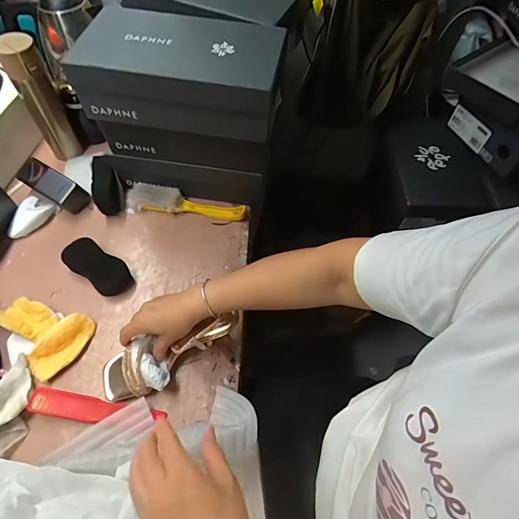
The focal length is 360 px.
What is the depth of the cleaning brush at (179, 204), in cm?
71.6
